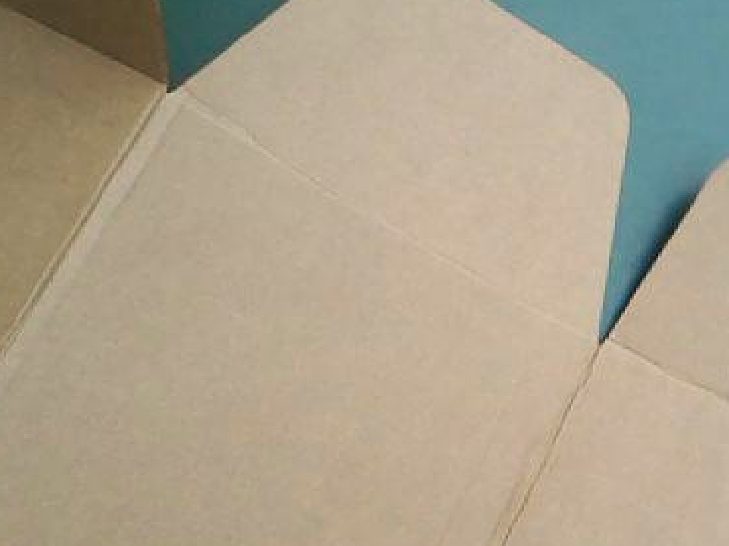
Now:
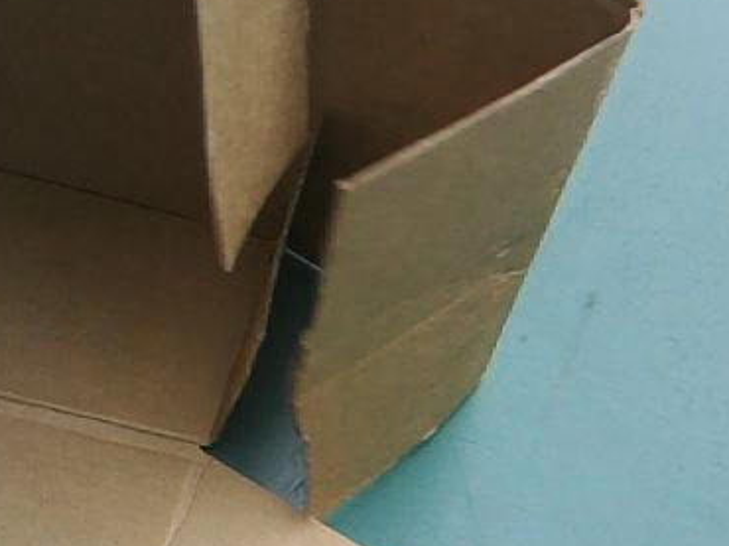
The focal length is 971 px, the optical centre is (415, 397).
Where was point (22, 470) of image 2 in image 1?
out of view
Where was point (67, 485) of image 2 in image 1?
out of view
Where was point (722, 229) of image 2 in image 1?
out of view
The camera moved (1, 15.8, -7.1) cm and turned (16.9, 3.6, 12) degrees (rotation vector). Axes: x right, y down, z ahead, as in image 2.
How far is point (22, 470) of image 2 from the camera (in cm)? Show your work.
In image 1: out of view, so can't triangulate
Depth ≈ 34.1 cm
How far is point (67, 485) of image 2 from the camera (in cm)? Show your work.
In image 1: out of view, so can't triangulate
Depth ≈ 34.2 cm
